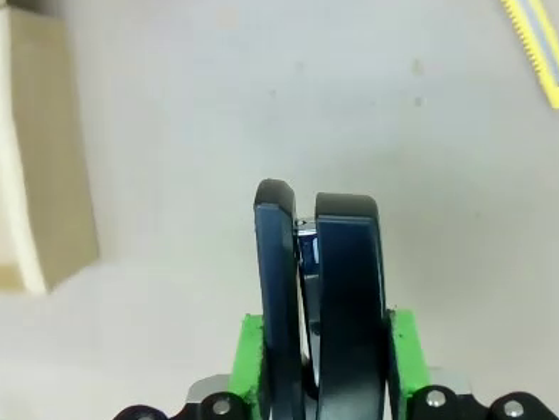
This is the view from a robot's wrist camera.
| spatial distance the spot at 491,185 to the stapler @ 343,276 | 9.6 inches |
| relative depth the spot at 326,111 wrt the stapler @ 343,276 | 8.1 inches |
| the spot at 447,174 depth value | 13.3 inches |
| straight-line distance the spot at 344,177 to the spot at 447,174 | 2.8 inches |
